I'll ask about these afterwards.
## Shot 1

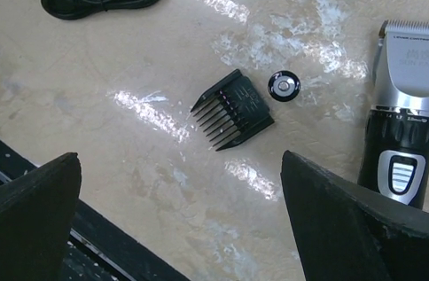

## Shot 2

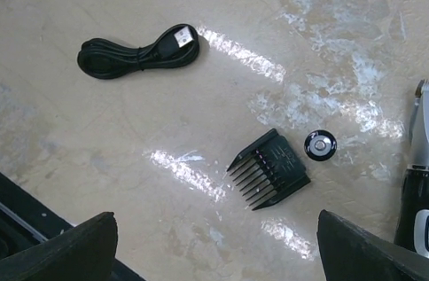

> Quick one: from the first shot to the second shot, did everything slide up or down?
down
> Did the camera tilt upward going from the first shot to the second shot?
yes
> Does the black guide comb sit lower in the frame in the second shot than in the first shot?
yes
